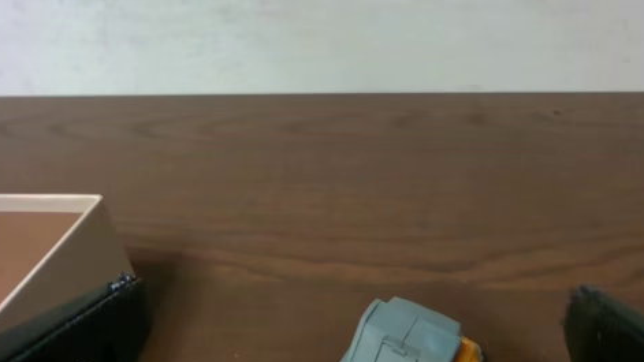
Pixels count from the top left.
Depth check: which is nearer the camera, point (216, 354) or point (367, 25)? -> point (216, 354)
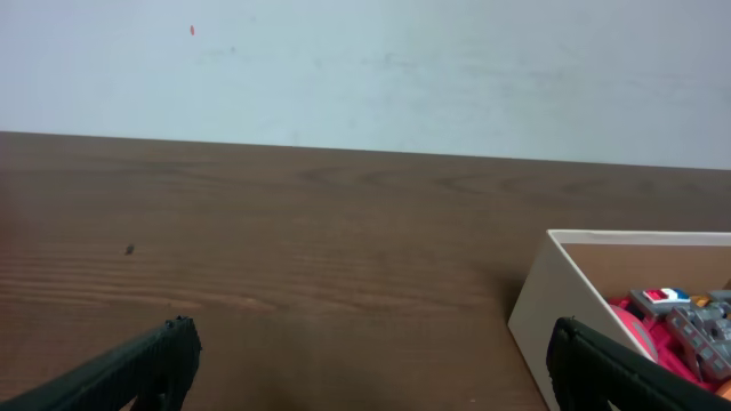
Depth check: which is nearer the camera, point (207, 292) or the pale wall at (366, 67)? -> point (207, 292)
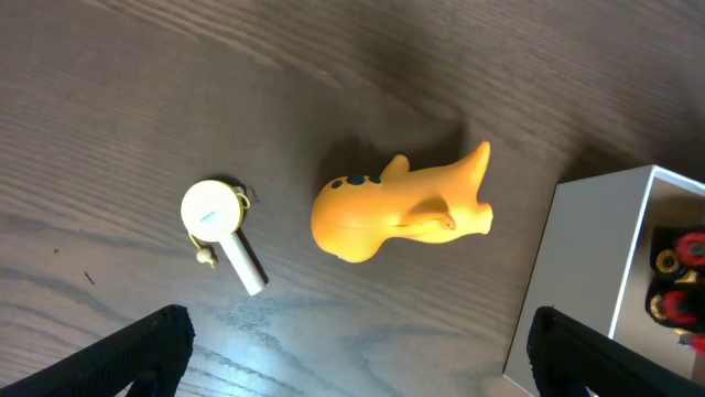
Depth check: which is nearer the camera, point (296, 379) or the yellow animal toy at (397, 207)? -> yellow animal toy at (397, 207)
